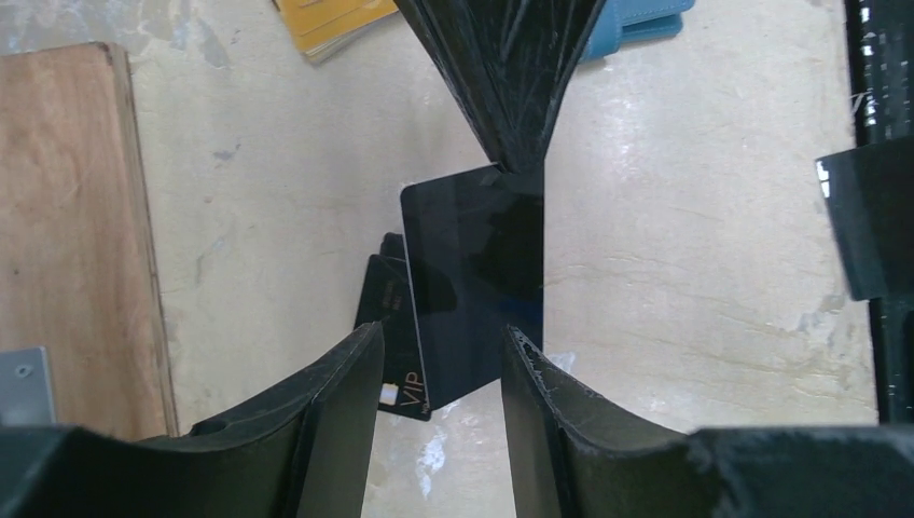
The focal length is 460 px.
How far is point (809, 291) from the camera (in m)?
0.27
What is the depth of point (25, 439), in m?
0.03
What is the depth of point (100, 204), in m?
0.26
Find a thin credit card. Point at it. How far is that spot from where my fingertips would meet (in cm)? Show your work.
Where the fingertips would meet: at (439, 339), depth ≈ 14.8 cm
Thin credit card: at (385, 304), depth ≈ 25.9 cm
Forward = object depth − fingertip depth = 25.9 − 14.8 = 11.1 cm
Right of the fingertips ≈ -3.6 cm
Down from the fingertips ≈ -0.1 cm
Straight-line distance = √(forward² + right² + down²) = √(11.1² + (-3.6)² + (-0.1)²) = 11.7 cm
